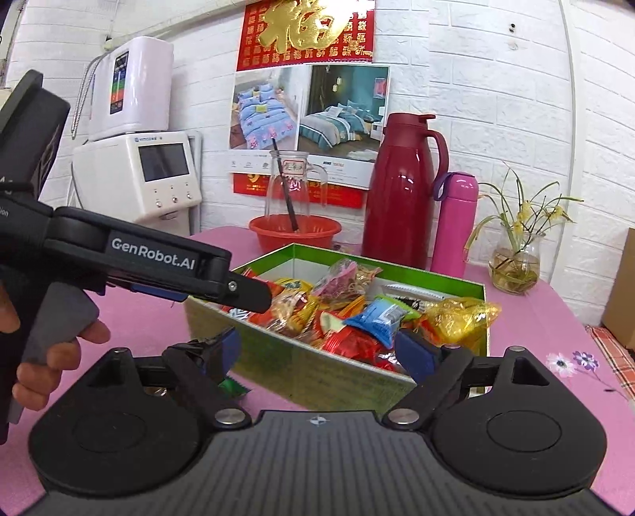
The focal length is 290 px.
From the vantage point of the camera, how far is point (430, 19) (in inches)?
18.36

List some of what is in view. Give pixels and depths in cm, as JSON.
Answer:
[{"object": "small green wrapper", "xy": [235, 386], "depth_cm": 23.7}, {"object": "white appliance", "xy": [139, 179], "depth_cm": 60.7}]

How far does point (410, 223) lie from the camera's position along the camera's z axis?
52.2cm

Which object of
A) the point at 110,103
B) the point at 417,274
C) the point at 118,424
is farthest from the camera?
the point at 110,103

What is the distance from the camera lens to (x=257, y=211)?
76.8 cm

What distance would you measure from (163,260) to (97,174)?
832mm

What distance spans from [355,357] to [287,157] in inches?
16.79

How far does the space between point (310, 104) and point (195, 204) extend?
42.3 centimetres

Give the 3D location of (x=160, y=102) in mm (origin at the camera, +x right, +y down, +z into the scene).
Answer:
(-442, -435, 660)

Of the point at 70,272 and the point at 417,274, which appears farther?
the point at 417,274

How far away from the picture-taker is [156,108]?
25.79 inches

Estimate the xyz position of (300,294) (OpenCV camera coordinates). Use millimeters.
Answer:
(-19, 39, 306)

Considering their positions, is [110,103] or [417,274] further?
[110,103]

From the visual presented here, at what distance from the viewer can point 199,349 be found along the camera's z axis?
9.7 centimetres

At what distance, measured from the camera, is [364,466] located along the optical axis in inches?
1.54

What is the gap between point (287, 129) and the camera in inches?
25.64

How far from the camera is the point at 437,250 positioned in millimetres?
487

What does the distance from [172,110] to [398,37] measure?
0.70 meters
